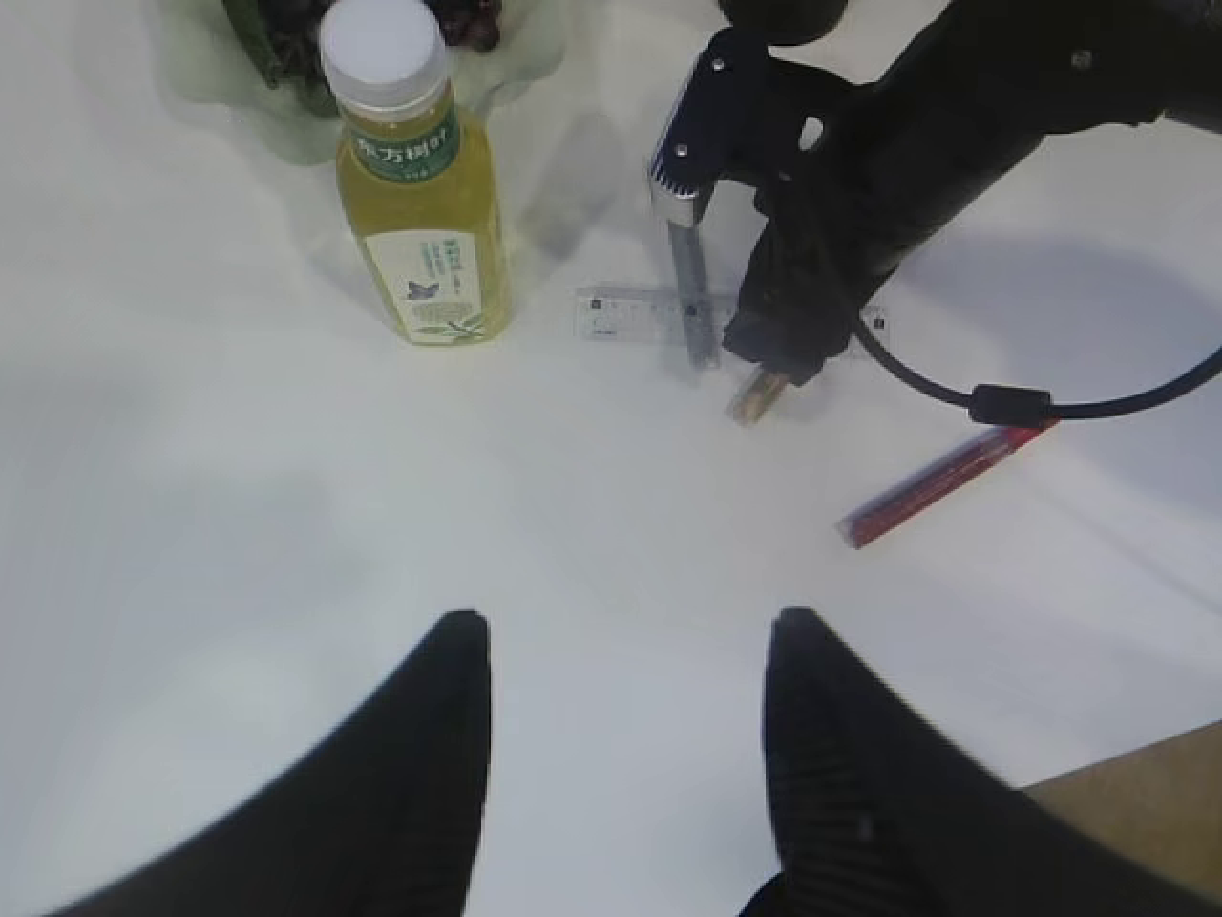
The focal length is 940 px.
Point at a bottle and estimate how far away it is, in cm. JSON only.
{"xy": [413, 167], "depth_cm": 34.7}
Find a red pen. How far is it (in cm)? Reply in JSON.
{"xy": [884, 514], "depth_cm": 47.0}
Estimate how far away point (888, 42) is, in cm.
56.3
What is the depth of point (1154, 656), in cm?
46.8
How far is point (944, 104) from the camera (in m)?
0.30
